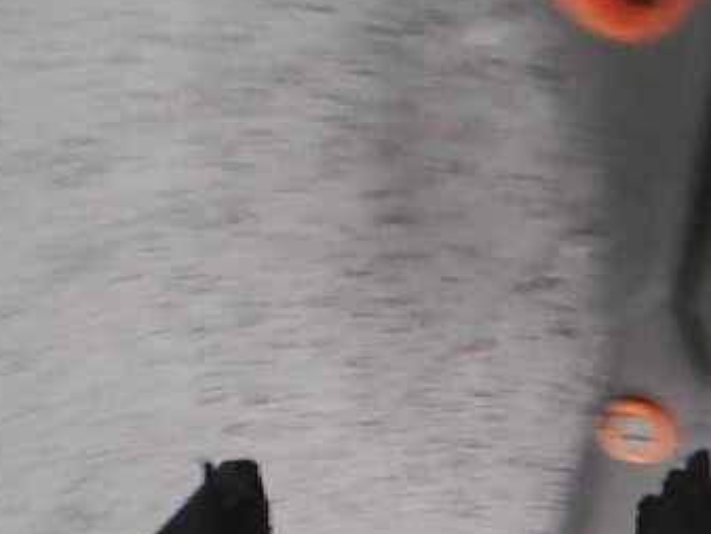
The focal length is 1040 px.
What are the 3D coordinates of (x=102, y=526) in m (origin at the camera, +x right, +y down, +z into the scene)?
(-0.064, 0.066, 0.275)

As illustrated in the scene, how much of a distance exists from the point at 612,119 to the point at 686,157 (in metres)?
0.012

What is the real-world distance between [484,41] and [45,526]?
19.8 cm

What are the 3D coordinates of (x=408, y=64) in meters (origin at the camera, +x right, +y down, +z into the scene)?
(0.008, -0.032, 0.165)

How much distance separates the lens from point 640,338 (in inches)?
6.37

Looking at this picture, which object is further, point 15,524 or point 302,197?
point 15,524

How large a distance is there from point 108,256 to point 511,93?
0.108 m

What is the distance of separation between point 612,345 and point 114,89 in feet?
0.354

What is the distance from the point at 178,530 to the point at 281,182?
10.3 centimetres

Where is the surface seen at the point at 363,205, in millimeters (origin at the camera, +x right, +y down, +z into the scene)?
(2, -11, 183)

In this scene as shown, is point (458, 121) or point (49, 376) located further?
point (49, 376)

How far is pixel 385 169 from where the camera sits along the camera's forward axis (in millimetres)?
177

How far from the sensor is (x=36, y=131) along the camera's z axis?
8.90 inches

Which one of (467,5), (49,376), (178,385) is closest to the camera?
(467,5)

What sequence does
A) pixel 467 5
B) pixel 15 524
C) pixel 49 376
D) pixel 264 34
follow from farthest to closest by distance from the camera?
pixel 15 524, pixel 49 376, pixel 264 34, pixel 467 5

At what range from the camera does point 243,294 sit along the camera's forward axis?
0.690 feet

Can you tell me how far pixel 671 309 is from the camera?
0.156 meters

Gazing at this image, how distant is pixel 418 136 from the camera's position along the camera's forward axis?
170 mm

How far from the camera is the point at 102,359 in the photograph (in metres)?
0.246

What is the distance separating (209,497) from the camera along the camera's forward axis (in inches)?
4.11

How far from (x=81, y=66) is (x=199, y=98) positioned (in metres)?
0.030

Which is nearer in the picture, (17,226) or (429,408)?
(429,408)

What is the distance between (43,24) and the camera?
0.689ft
